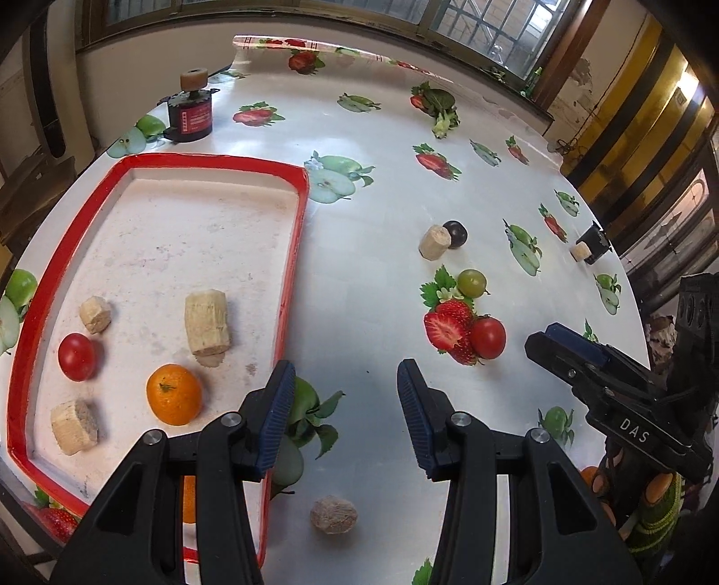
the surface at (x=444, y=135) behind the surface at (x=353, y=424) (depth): 25.8 centimetres
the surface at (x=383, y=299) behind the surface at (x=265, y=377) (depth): 5.3 centimetres
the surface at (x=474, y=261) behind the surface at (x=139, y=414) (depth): 14.4 centimetres
